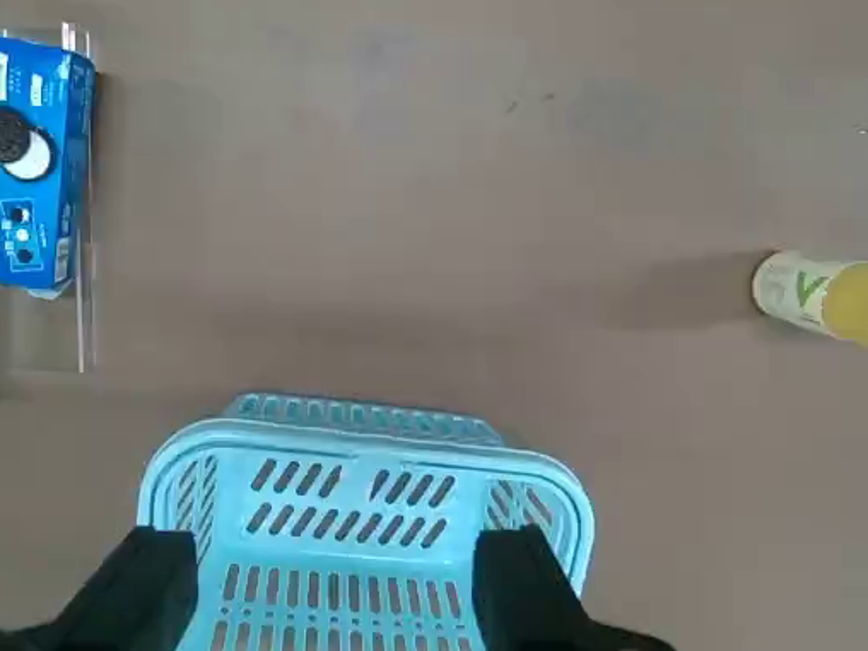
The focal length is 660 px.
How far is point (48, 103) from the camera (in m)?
0.468
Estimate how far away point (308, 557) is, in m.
0.652
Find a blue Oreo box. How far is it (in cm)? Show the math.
Location: (36, 86)
Edges: (24, 286), (39, 45)
Size in the image = sqrt((39 - 24)^2 + (286 - 45)^2) = 241 px
Physical size ≈ 17.3 cm
Depth = focal length * physical size / size in the image = 660 * 17.3 / 241 = 47.4 cm
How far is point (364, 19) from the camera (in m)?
0.547
